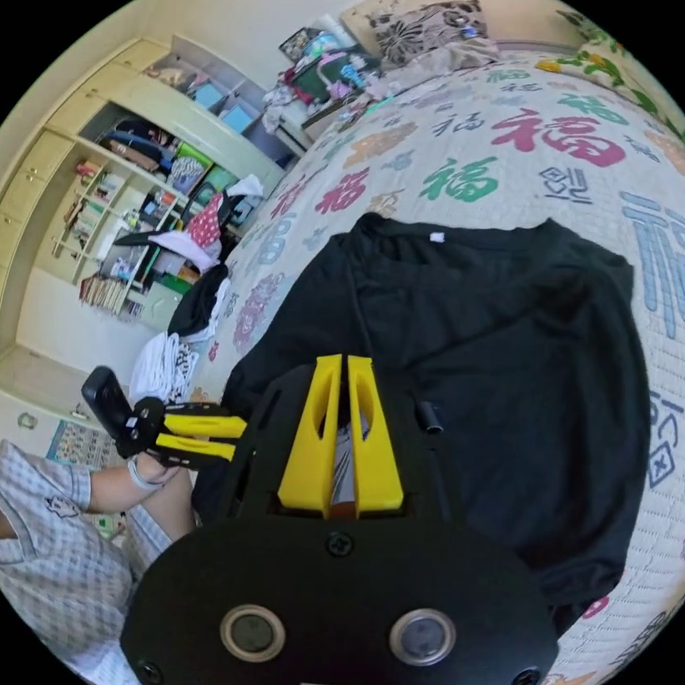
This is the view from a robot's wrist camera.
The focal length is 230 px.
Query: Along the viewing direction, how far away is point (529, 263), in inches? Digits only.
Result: 5.5
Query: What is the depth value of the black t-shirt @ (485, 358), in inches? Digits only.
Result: 5.5
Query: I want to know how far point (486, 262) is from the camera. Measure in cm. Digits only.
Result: 16.0
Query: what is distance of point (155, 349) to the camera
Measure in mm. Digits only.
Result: 494
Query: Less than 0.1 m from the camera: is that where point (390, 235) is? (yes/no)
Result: no
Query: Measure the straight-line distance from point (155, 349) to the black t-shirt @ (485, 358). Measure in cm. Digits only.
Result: 68.0
